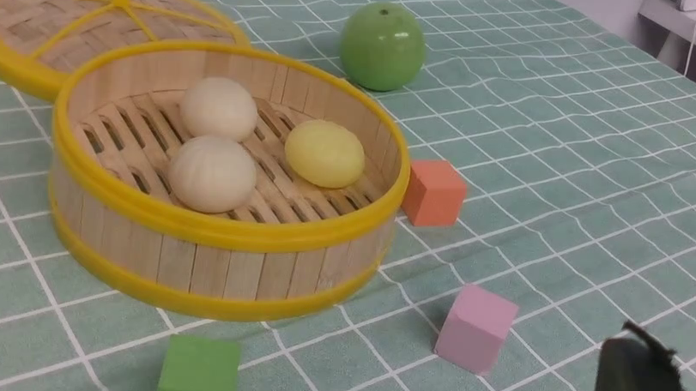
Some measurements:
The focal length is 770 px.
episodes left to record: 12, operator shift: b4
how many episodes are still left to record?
12 episodes
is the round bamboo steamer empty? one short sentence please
no, it has a few rounded food-like items in it.
Report the depth value at the point at (631, 151). A rough figure will do.
76 centimetres
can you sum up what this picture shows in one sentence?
an open bamboo steamer with two white buns and a yellow rounded item sits on a cloth-covered table, with some colored blocks and a round green object nearby.
So how far away from us is the basket near (211, 237) in this picture? A rough figure will do.
40 centimetres
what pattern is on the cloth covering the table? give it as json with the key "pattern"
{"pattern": "grid of white lines"}
Give the depth of the point at (144, 283) relative to the camera. A rough figure will do.
43 centimetres
